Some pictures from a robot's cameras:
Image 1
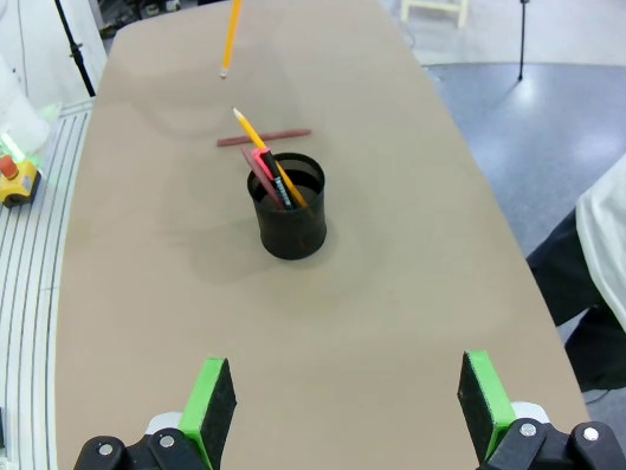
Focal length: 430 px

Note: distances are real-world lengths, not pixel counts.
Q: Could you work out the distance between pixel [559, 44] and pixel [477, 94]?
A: Looks like 3.5 ft.
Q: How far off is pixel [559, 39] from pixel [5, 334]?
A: 11.0 ft
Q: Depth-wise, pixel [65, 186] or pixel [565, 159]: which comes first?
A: Pixel [65, 186], I think.
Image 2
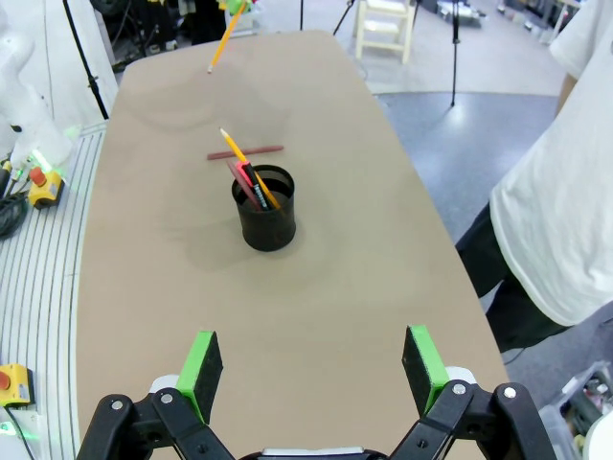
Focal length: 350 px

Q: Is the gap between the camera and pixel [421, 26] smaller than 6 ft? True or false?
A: false
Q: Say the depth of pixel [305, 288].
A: Looks like 1.6 ft.
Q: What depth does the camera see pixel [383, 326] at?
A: Pixel [383, 326] sits about 1.5 ft away.
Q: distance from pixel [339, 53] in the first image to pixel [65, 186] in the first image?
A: About 2.0 ft, straight-line.
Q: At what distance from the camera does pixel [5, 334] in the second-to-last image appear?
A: I'd estimate 2.0 ft.
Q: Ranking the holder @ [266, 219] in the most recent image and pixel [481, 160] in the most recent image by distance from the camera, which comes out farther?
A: Pixel [481, 160] in the most recent image lies farther out.
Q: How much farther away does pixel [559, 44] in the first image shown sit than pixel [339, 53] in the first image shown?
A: Close to 5.6 ft.
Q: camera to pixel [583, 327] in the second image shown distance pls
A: Roughly 4.5 ft.
